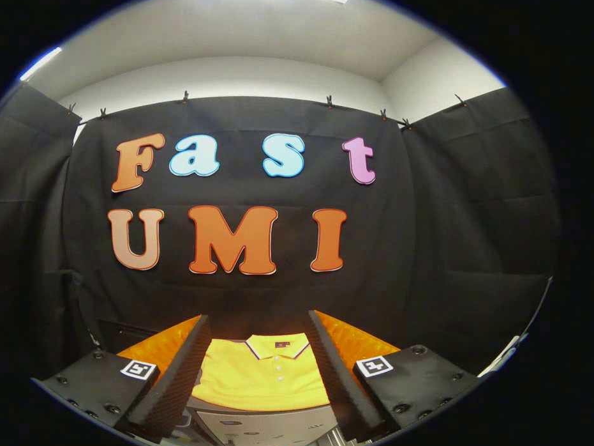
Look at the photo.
Q1. How far apart, point to point, are the spot at pixel (244, 152) and the spot at pixel (180, 87) (centimeters)? Roughly is fine. Leave out the unit.
A1. 86

Q2. Give a pixel on a folded yellow polo shirt, and its distance along the optical axis in centimeters.
A2. (260, 377), 33 centimetres

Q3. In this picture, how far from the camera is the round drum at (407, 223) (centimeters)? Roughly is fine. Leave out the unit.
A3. No round drum visible.

Q4. Estimate depth: the spot at pixel (240, 171). (in centimeters) Roughly is fine. Leave out the unit.
A4. 92

Q5. Give a pixel on the white wall, and its distance along the optical axis in centimeters.
A5. (228, 77), 108 centimetres

